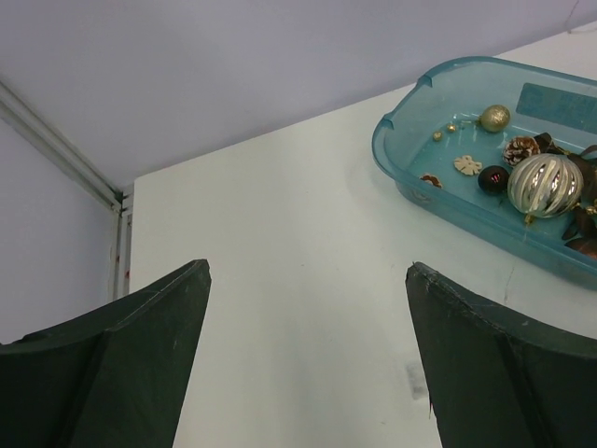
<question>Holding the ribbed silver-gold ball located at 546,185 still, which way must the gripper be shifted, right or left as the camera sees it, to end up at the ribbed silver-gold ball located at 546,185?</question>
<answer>right</answer>
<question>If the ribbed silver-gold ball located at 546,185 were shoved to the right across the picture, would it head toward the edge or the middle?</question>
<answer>the edge</answer>
